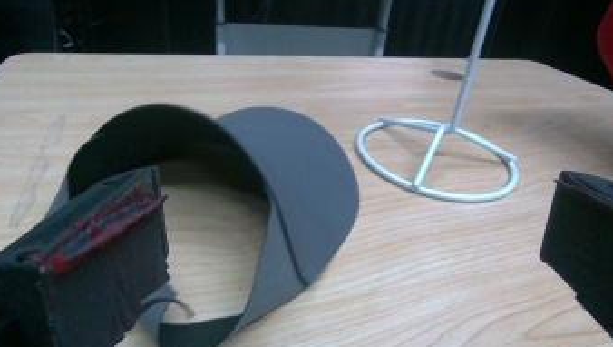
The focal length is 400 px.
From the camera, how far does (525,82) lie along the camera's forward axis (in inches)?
22.53

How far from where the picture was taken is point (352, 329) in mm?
182

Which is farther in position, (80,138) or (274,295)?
(80,138)

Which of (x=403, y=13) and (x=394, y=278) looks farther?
(x=403, y=13)

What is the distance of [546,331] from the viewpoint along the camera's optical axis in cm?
19.0

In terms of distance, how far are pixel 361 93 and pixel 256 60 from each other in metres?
0.16

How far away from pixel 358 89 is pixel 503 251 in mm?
281

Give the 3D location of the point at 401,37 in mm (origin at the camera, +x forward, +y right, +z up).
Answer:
(2384, 583, 832)

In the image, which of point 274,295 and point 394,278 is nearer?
point 274,295

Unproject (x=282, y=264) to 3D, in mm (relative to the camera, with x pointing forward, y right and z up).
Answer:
(185, -11, -42)

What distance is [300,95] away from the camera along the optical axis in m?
0.44

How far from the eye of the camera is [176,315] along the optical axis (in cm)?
18.3

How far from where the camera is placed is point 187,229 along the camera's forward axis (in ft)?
0.76

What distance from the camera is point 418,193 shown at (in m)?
0.29

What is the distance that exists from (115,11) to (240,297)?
72.00 inches

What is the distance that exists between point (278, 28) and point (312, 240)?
5.538 feet

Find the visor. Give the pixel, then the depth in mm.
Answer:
(287, 171), 242 mm

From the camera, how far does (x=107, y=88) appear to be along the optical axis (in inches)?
15.85
